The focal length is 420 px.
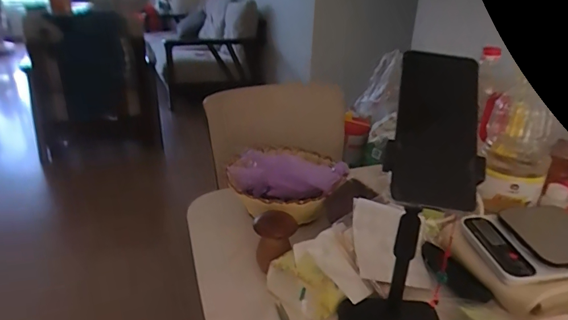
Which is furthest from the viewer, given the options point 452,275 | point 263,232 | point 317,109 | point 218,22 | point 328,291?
point 218,22

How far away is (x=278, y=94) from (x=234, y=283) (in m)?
0.67

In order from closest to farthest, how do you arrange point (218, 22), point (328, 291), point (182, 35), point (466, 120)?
point (466, 120), point (328, 291), point (218, 22), point (182, 35)

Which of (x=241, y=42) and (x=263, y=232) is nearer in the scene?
(x=263, y=232)

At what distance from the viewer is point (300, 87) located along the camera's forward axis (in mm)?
1178

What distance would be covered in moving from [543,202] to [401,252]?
369 millimetres

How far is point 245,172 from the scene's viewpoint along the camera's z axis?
70.0cm

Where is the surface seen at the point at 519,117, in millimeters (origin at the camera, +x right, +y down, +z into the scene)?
(371, -68, 661)

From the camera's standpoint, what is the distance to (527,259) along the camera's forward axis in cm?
56.4

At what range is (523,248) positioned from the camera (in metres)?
0.58

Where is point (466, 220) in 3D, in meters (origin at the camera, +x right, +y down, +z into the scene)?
(0.273, 0.091, 0.628)

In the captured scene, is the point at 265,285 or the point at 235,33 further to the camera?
the point at 235,33

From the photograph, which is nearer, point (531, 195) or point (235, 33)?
point (531, 195)

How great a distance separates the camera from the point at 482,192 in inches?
27.30

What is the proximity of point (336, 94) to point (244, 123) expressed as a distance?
0.964ft

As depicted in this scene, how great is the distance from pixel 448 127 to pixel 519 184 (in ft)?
1.17

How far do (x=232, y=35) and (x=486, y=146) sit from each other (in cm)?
176.3

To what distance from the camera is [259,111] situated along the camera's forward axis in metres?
1.13

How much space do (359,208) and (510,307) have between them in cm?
22.2

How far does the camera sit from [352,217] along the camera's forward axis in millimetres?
584

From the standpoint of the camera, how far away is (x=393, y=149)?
38.4 cm

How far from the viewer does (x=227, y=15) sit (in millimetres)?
2122

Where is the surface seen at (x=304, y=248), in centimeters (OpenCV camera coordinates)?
(2.6, 11.3, 53.7)
